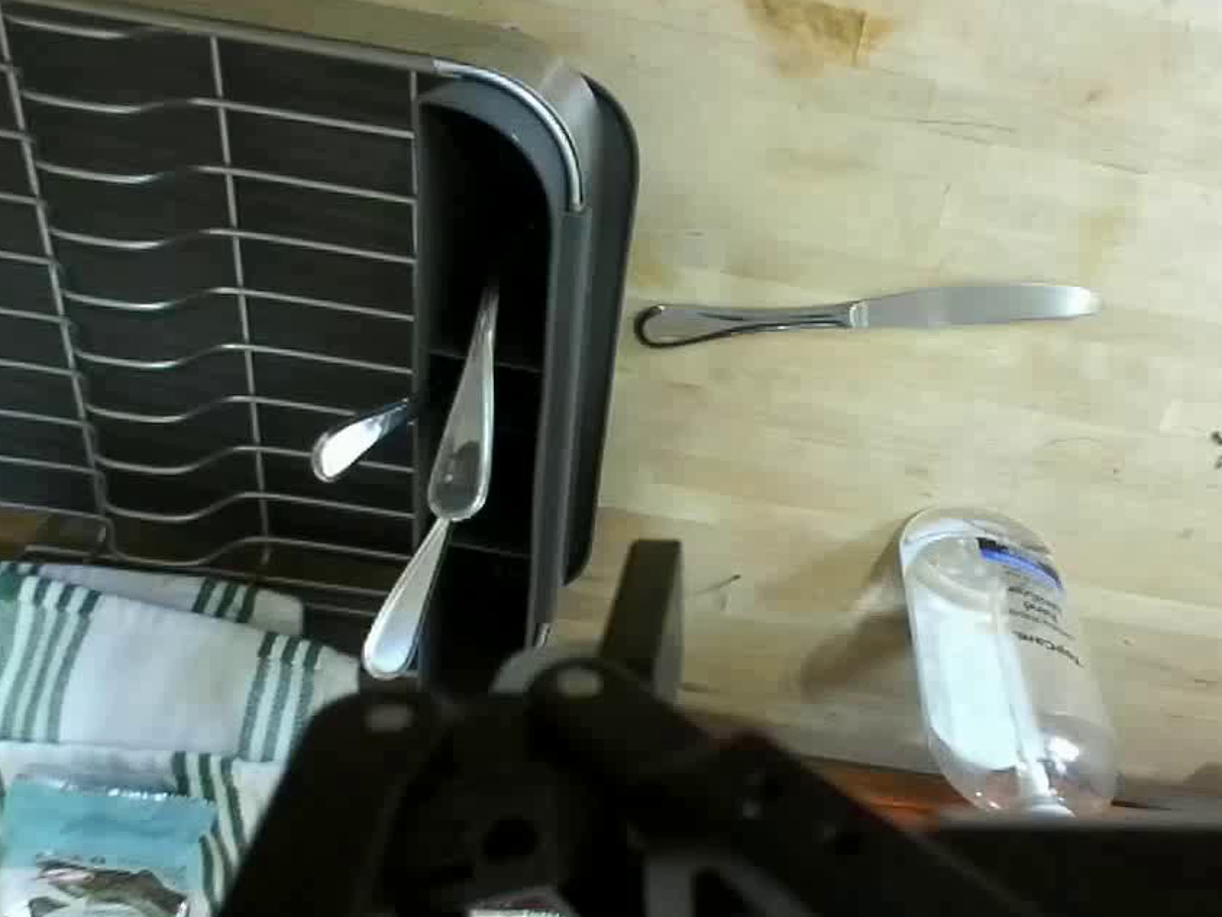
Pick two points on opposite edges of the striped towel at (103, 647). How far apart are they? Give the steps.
Real size ≈ 8.7 cm
Opposite edges: (97, 743), (108, 569)
Size in the image = √((108 - 97)² + (743 - 569)²) = 174 px
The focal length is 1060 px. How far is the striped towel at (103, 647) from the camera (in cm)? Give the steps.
Distance from the camera = focal length · real size / size in the image = 1060 · 8.7 / 174 = 53.0 cm
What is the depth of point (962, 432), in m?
0.614
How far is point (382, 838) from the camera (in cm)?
9.1
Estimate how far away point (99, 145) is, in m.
0.488
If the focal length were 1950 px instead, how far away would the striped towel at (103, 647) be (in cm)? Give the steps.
Distance from the camera = focal length · real size / size in the image = 1950 · 8.7 / 174 = 97.5 cm
